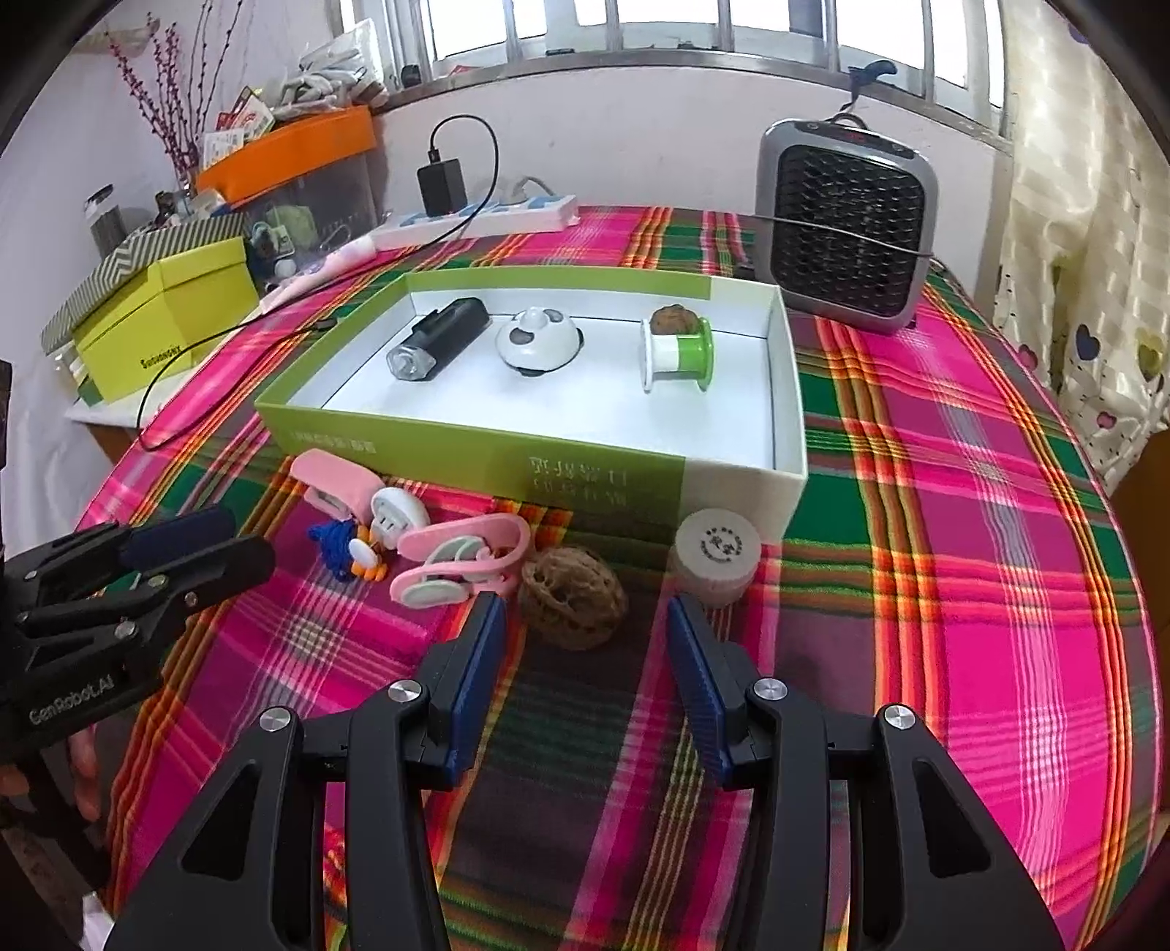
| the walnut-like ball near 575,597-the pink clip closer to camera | The walnut-like ball |
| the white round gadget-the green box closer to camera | The green box |
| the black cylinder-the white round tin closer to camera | The white round tin |
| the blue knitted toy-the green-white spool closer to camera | The blue knitted toy |
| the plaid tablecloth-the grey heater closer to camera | The plaid tablecloth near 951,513 |
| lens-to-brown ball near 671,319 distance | 8 inches |
